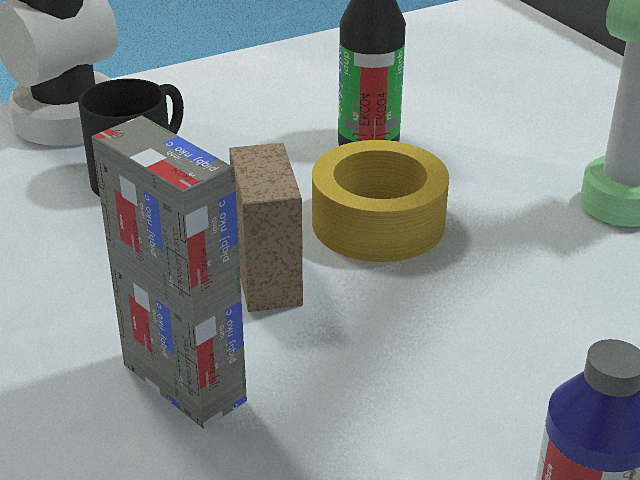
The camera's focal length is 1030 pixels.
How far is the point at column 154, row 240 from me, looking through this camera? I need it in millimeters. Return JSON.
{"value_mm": 611}
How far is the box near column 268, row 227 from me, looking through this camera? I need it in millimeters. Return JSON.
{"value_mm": 727}
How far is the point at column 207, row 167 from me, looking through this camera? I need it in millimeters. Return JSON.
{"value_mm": 584}
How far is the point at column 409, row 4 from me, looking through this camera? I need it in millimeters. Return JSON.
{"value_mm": 2803}
